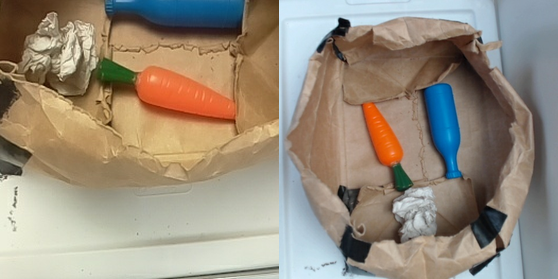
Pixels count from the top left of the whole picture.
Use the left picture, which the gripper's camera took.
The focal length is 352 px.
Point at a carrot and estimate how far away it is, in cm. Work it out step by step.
Position in the image: (184, 92)
Endpoints: (99, 67), (235, 113)
Apparent size = sqrt((235 - 99)^2 + (113 - 67)^2) = 144 px
Actual size: about 11.0 cm
Distance = focal length * actual size / apparent size = 352 * 11.0 / 144 = 26.9 cm
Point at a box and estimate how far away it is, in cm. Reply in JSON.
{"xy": [77, 154], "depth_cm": 16.6}
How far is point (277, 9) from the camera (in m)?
0.28
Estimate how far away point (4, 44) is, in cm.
28.9
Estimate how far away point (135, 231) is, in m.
0.28
